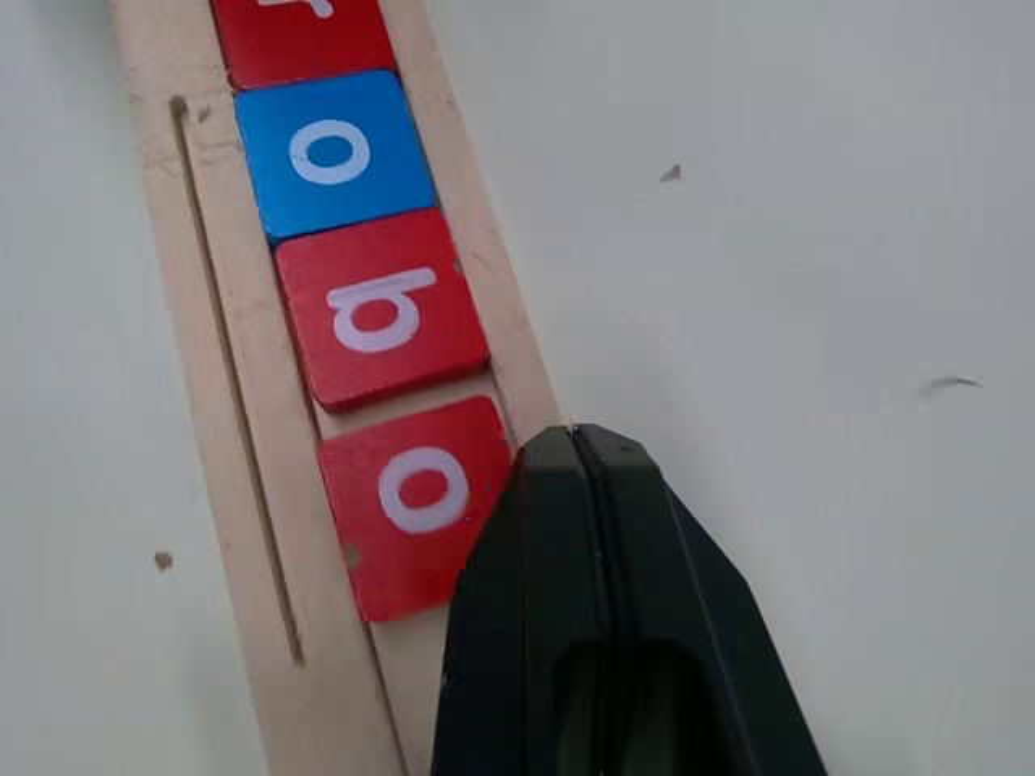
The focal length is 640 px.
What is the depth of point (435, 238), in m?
0.116
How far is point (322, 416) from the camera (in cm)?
10.2
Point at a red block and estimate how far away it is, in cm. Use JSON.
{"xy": [379, 298], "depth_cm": 11.0}
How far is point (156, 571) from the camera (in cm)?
11.4
